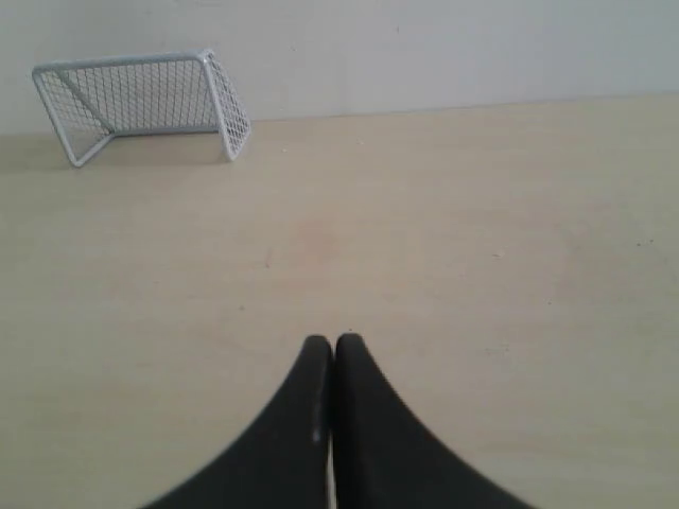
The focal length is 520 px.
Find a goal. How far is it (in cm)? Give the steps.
Location: (143, 101)
Endpoints: (50, 118), (240, 103)
Apparent size = sqrt((240 - 50)^2 + (118 - 103)^2) = 191 px
True size: about 20.9 cm
Depth = focal length * true size / apparent size = 520 * 20.9 / 191 = 56.9 cm
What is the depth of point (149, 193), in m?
0.544
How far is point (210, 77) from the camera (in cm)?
53.1
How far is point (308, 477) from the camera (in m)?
0.065
